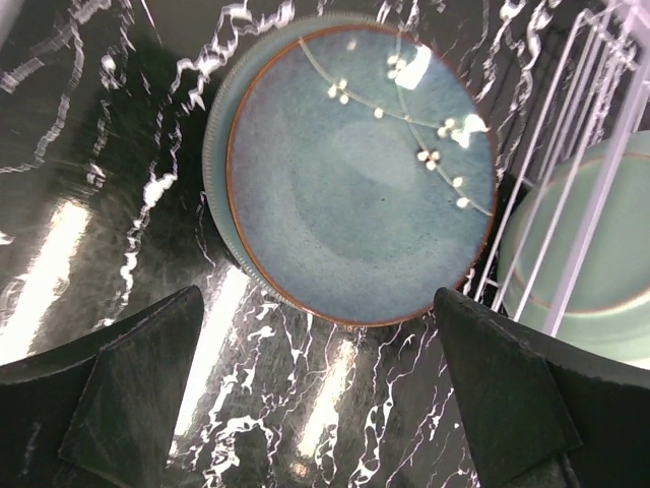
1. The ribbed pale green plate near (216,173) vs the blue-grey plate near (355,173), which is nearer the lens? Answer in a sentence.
Between the blue-grey plate near (355,173) and the ribbed pale green plate near (216,173), the nearer to the camera turns out to be the ribbed pale green plate.
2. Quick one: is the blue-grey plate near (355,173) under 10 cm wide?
No
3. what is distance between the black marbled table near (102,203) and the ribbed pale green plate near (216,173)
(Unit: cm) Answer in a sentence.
The distance from the black marbled table near (102,203) to the ribbed pale green plate near (216,173) is 8.4 cm.
